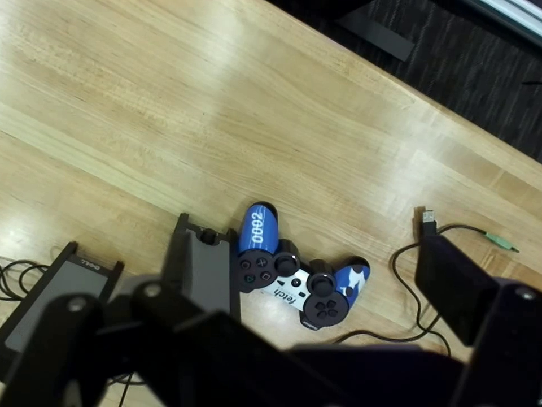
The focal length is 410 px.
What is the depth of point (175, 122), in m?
0.432
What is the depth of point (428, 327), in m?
0.499
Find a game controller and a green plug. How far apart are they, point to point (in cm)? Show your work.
Game controller: pixel (318, 289), depth ≈ 42.5 cm
Green plug: pixel (496, 239), depth ≈ 46.9 cm
Difference in the image plane ≈ 21.6 cm
Depth difference = 46.9 − 42.5 = 4.4 cm
Distance = √(difference in the image plane² + depth difference²) = √(21.6² + 4.4²) = 22.0 cm
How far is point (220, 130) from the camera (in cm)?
43.5
